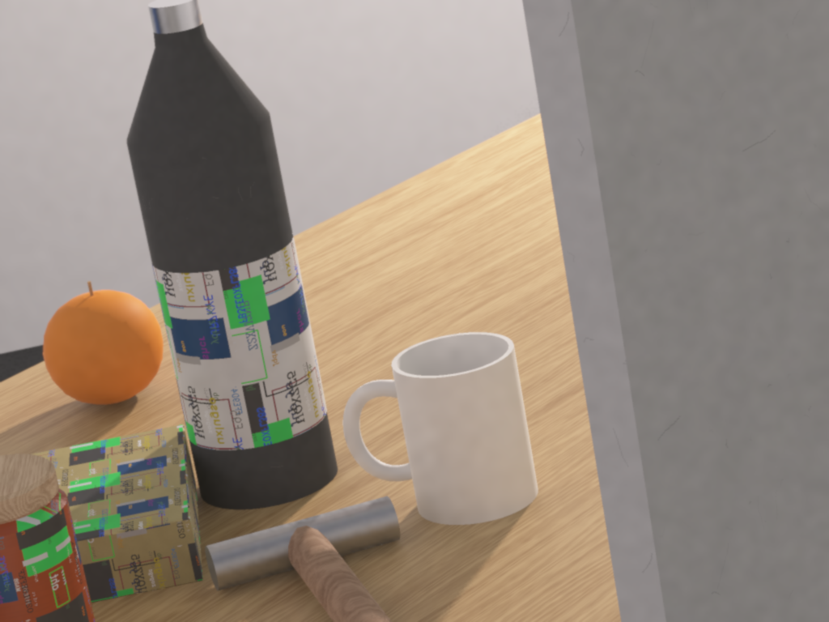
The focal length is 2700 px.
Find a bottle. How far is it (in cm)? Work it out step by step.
Location: (227, 273)
Endpoints: (152, 265), (293, 237)
Apparent size = sqrt((293 - 152)^2 + (265 - 237)^2) = 144 px
Actual size ≈ 8.7 cm
Depth = focal length * actual size / apparent size = 2700 * 8.7 / 144 = 163.1 cm
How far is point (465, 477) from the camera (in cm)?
157.3
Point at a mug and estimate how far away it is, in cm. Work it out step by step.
Location: (455, 428)
Endpoints: (421, 342), (451, 524)
Apparent size = sqrt((451 - 421)^2 + (524 - 342)^2) = 184 px
Actual size ≈ 11.2 cm
Depth = focal length * actual size / apparent size = 2700 * 11.2 / 184 = 164.3 cm
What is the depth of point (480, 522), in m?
1.582
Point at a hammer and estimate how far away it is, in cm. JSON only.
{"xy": [313, 556], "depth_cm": 151.4}
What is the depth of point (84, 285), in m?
4.656
